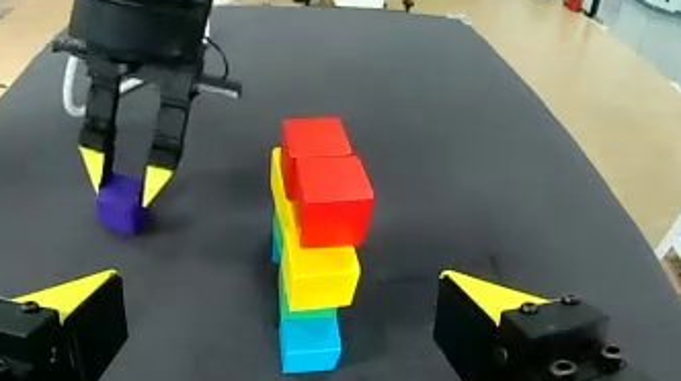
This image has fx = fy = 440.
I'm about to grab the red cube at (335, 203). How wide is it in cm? 3.3 centimeters
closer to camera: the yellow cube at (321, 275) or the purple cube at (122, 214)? the yellow cube
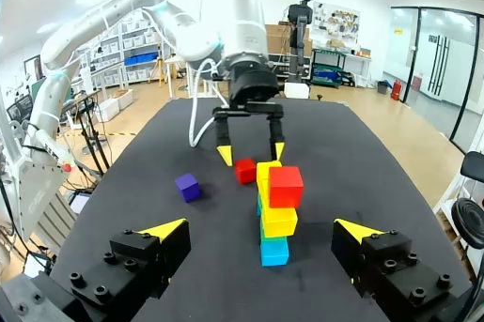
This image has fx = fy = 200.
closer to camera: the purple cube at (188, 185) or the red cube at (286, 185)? the red cube
